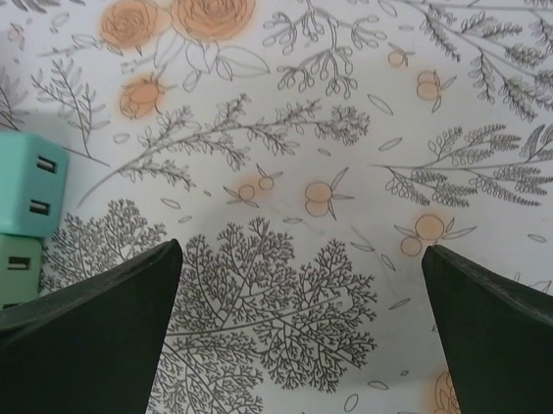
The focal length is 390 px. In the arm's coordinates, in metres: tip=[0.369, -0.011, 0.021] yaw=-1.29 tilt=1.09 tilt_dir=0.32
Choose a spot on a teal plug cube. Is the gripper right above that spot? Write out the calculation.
Teal plug cube: at (25, 181)
Going straight down, the gripper lands at: (303, 255)
Error right in the image ~ -0.105 m
Error up in the image ~ 0.026 m
Image right, in the arm's axes = (cos(yaw), sin(yaw)) = (cos(-1.29), sin(-1.29)) = (0.277, -0.961)
Image up, in the arm's axes = (-sin(yaw), cos(yaw)) = (0.961, 0.277)
Move = error right * image right + error up * image up = -0.105 * (0.277, -0.961) + 0.026 * (0.961, 0.277) = (-0.004, 0.108) m
New position = tip + move = (0.369, -0.011) + (-0.004, 0.108) = (0.365, 0.097) m
Length of the move = sqrt((-0.004)**2 + 0.108**2) = 0.108 m
Lined up (within 0.02 m)? 0.108 >= 0.02, so no
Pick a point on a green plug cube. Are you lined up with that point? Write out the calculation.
Green plug cube: at (12, 264)
Going straight down, the gripper lands at: (303, 255)
Error right in the image ~ -0.112 m
Error up in the image ~ -0.005 m
Image right, in the arm's axes = (cos(yaw), sin(yaw)) = (cos(-1.29), sin(-1.29)) = (0.277, -0.961)
Image up, in the arm's axes = (-sin(yaw), cos(yaw)) = (0.961, 0.277)
Move = error right * image right + error up * image up = -0.112 * (0.277, -0.961) + (-0.005) * (0.961, 0.277) = (-0.036, 0.106) m
New position = tip + move = (0.369, -0.011) + (-0.036, 0.106) = (0.333, 0.095) m
Length of the move = sqrt((-0.036)**2 + 0.106**2) = 0.112 m
Lined up (within 0.02 m)? 0.112 >= 0.02, so no
